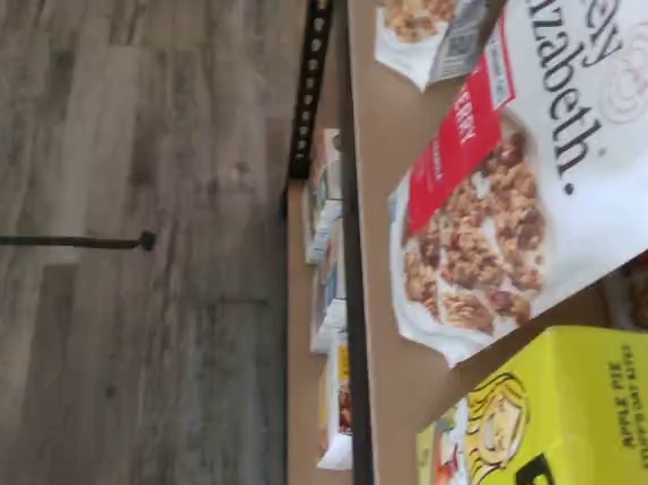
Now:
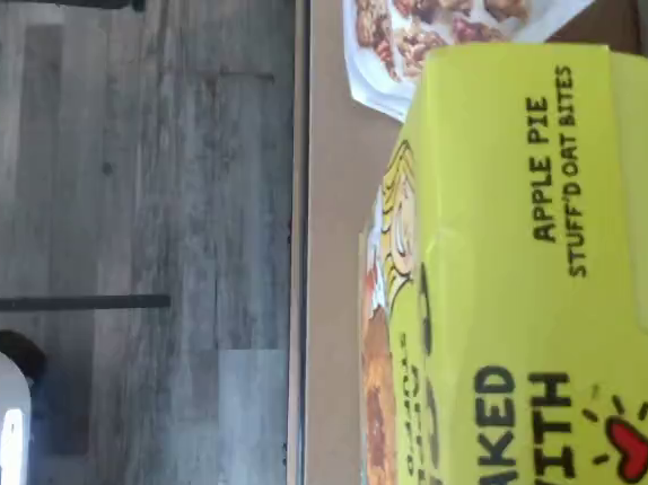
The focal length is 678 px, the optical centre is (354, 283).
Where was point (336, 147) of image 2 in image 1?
[391, 371]
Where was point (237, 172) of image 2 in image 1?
[234, 388]
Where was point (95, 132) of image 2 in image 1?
[101, 358]
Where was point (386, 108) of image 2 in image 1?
[429, 342]
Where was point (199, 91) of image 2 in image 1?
[199, 318]
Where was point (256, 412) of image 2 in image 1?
out of view
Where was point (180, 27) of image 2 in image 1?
[183, 264]
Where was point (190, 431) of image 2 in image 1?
out of view
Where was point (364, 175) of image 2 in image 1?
[414, 392]
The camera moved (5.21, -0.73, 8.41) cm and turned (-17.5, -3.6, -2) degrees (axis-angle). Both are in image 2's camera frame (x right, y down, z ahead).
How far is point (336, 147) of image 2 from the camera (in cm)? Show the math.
Same point in image 1: (391, 371)
Lens distortion: small
Without the rotation = (391, 371) rotated by (17.5, 3.6, 2) degrees = (435, 164)
Parallax in x = 435 - 336 = 99 px
Pixels from centre = 435 - 354 = 81 px
Depth = (focal length · move right - pixels from centre · move ahead) / parallax = (678 · 5.21 - 81 · 8.41) / 99 = (3532.38 - 681.21) / 99 = 2851.17 / 99 = 28.8 cm
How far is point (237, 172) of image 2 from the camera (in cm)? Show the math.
Same point in image 1: (234, 388)
Lens distortion: small
Without the rotation = (234, 388) rotated by (17.5, 3.6, 2) degrees = (278, 176)
Parallax in x = 278 - 237 = 41 px
Pixels from centre = 278 - 354 = -76 px
Depth = (focal length · move right - pixels from centre · move ahead) / parallax = (678 · 5.21 - (-76) · 8.41) / 41 = (3532.38 - (-639.16)) / 41 = 4171.54 / 41 = 101.7 cm
